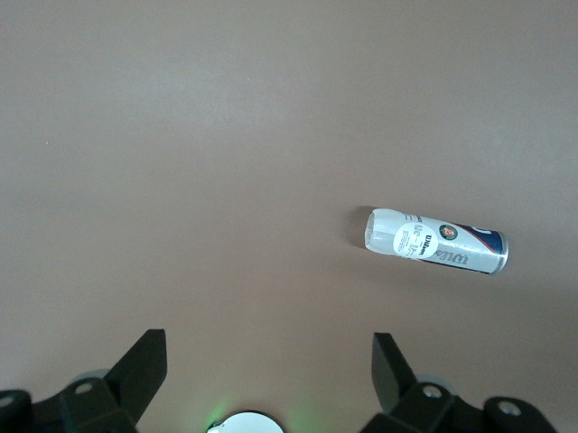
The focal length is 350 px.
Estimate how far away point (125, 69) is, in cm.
59.4
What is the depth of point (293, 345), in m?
0.68
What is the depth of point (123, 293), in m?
0.68
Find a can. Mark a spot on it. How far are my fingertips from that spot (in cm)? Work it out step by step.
Where the fingertips would meet: at (269, 352), depth: about 16.4 cm
Can: at (436, 241), depth: about 54.8 cm
Forward = object depth - fingertip depth = 54.8 - 16.4 = 38.4 cm
Right of the fingertips: about 23.8 cm
Down from the fingertips: about -2.9 cm
Straight-line distance = sqrt(forward^2 + right^2 + down^2) = sqrt(38.4^2 + 23.8^2 + (-2.9)^2) = 45.3 cm
